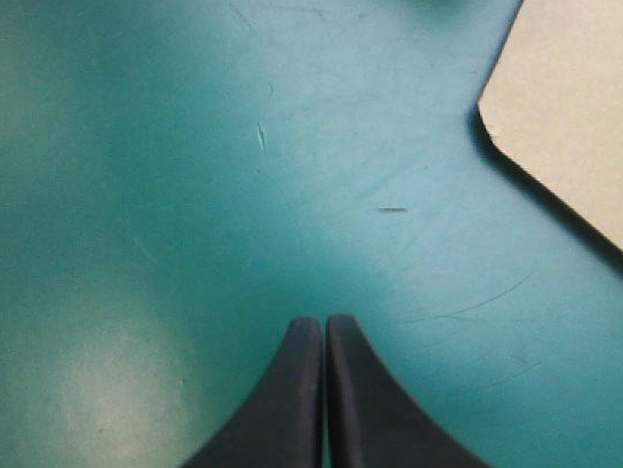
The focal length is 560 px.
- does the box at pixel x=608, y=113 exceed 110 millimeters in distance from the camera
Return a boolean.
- true
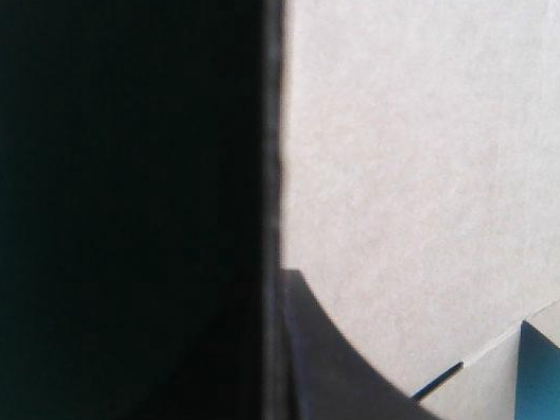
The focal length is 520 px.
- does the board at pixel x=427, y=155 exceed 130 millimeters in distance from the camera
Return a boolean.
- true
